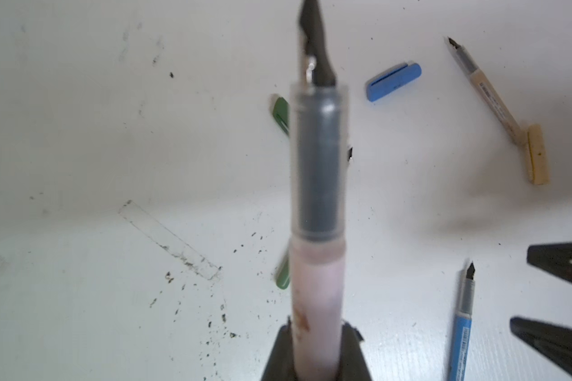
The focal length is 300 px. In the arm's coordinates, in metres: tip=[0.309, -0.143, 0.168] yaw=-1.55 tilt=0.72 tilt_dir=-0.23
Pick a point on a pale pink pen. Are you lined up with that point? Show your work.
Pale pink pen: at (318, 183)
Spot straight below the gripper: (314, 345)
Gap right in the image ≈ -0.009 m
Gap up in the image ≈ 0.038 m
Image right, in the arm's axes = (cos(yaw), sin(yaw)) = (cos(-1.55), sin(-1.55)) = (0.021, -1.000)
Image up, in the arm's axes = (-sin(yaw), cos(yaw)) = (1.000, 0.021)
Move = gap right * image right + gap up * image up = -0.009 * (0.021, -1.000) + 0.038 * (1.000, 0.021) = (0.038, 0.010) m
Goal = tip + move = (0.309, -0.143) + (0.038, 0.010) = (0.347, -0.133) m
Length of the move = sqrt(0.038^2 + 0.010^2) = 0.039 m
Lined up (within 0.02 m)? 0.039 >= 0.02, so no
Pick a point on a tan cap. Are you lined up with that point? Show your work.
Tan cap: at (537, 155)
Spot straight below the gripper: (314, 345)
Gap right in the image ≈ 0.253 m
Gap up in the image ≈ 0.109 m
Image right, in the arm's axes = (cos(yaw), sin(yaw)) = (cos(-1.55), sin(-1.55)) = (0.021, -1.000)
Image up, in the arm's axes = (-sin(yaw), cos(yaw)) = (1.000, 0.021)
Move = gap right * image right + gap up * image up = 0.253 * (0.021, -1.000) + 0.109 * (1.000, 0.021) = (0.114, -0.251) m
Goal = tip + move = (0.309, -0.143) + (0.114, -0.251) = (0.423, -0.394) m
Length of the move = sqrt(0.114^2 + (-0.251)^2) = 0.276 m
Lined up (within 0.02 m)? 0.276 >= 0.02, so no
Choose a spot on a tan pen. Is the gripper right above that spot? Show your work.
Tan pen: at (487, 94)
Spot straight below the gripper: (314, 345)
Gap right in the image ≈ 0.204 m
Gap up in the image ≈ 0.165 m
Image right, in the arm's axes = (cos(yaw), sin(yaw)) = (cos(-1.55), sin(-1.55)) = (0.021, -1.000)
Image up, in the arm's axes = (-sin(yaw), cos(yaw)) = (1.000, 0.021)
Move = gap right * image right + gap up * image up = 0.204 * (0.021, -1.000) + 0.165 * (1.000, 0.021) = (0.169, -0.201) m
Goal = tip + move = (0.309, -0.143) + (0.169, -0.201) = (0.478, -0.344) m
Length of the move = sqrt(0.169^2 + (-0.201)^2) = 0.263 m
Lined up (within 0.02 m)? 0.263 >= 0.02, so no
